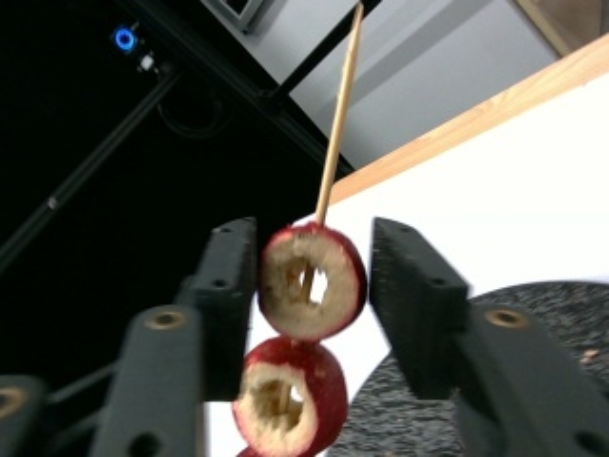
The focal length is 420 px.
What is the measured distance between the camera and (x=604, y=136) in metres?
0.266

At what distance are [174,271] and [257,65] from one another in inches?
33.39

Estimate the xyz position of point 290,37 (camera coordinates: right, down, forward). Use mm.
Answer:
(-58, -748, 1609)

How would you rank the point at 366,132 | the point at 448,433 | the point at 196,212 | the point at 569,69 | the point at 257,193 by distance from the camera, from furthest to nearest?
the point at 366,132 → the point at 257,193 → the point at 196,212 → the point at 569,69 → the point at 448,433

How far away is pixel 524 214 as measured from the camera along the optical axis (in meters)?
0.277

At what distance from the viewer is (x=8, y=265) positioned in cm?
104.0

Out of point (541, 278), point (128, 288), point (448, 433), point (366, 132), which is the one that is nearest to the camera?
point (448, 433)

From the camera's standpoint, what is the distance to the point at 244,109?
60.23 inches

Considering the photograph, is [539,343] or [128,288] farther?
[128,288]

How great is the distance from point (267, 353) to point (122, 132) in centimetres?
140.1

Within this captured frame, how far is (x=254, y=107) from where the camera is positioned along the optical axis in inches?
59.76

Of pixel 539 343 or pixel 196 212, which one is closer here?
pixel 539 343

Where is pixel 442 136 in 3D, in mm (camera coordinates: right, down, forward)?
(156, -105, 477)

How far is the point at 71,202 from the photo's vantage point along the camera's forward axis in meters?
1.194

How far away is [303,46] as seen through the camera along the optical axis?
1618 millimetres

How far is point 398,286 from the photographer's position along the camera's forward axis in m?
0.083

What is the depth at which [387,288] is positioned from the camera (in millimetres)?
90

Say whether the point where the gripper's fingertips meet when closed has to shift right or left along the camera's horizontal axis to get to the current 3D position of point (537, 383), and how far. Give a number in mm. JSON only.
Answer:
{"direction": "right", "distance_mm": 27}

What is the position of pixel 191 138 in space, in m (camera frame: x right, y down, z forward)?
(-0.418, -0.333, 1.499)

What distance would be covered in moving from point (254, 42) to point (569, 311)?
172.7 centimetres

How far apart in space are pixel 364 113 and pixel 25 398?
1.816 meters

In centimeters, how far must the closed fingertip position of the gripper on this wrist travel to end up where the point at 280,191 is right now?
158.7

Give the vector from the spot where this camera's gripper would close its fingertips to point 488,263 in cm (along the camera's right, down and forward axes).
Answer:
(11.7, 1.7, 16.2)

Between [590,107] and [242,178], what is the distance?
4.526 feet

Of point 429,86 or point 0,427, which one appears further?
point 429,86

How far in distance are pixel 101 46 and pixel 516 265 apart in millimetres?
1517

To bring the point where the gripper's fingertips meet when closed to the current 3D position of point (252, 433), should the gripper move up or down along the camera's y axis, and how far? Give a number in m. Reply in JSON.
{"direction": "down", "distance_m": 0.048}
